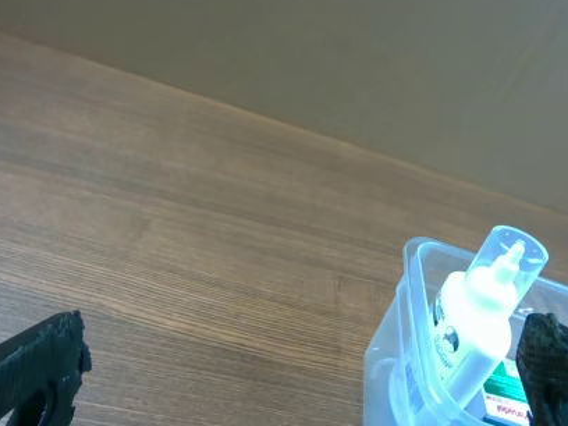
Q: Is the gripper to the left of the container at pixel x=407, y=398 in the image? Return JSON.
A: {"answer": true}
Q: What is the fingertip distance to the white bottle at pixel x=480, y=294? Give it in cm. Return JSON.
A: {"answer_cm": 16.1}
Q: Advance the TCP 3 cm along its approach direction: would it remain short of the container at pixel x=407, y=398? Return JSON.
A: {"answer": true}
